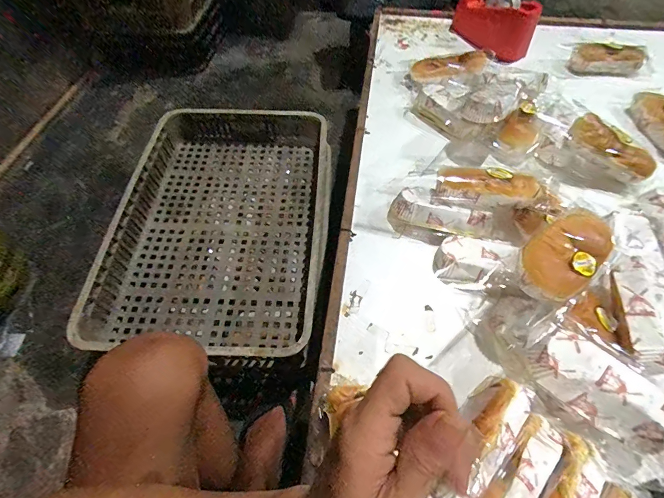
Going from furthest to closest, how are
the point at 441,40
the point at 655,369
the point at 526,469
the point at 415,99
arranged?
the point at 441,40 > the point at 415,99 > the point at 655,369 > the point at 526,469

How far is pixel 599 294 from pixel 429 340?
0.213 m

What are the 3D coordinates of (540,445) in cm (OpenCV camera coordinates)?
(20.9, 19.7, 34.4)

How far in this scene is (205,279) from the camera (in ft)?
2.375

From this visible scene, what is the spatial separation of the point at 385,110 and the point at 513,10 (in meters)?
0.395

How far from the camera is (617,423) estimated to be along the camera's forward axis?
0.358 m

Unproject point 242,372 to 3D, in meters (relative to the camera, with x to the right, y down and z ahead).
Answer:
(-0.162, 0.225, 0.623)

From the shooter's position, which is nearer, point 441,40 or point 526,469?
point 526,469

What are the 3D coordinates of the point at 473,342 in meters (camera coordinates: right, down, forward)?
(0.187, 0.124, 0.455)

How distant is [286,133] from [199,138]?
0.225m

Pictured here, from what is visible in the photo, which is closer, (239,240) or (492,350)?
(492,350)

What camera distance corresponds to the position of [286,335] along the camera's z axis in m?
0.662

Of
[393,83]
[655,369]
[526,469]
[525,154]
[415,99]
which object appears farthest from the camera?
[393,83]

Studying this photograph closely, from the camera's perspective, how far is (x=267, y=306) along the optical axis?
2.267 feet

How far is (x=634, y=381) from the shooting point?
0.353 metres

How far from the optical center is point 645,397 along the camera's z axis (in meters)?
0.347

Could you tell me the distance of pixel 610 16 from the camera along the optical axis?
0.884m

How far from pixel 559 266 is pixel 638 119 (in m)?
0.494

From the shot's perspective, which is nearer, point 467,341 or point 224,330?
point 467,341

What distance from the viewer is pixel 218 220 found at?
0.795m

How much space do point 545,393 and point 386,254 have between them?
0.866ft

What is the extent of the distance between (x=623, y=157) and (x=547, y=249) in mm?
311

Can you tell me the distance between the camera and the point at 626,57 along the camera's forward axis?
0.719 m
